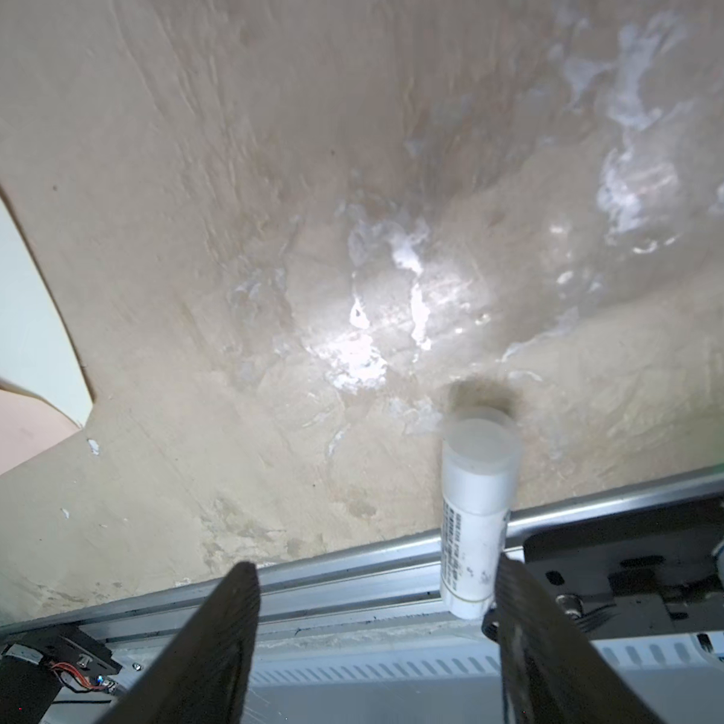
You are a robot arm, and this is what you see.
More than 50 millimeters wide: is that true of the small white tube near (483,443)? (Y/N) Answer: N
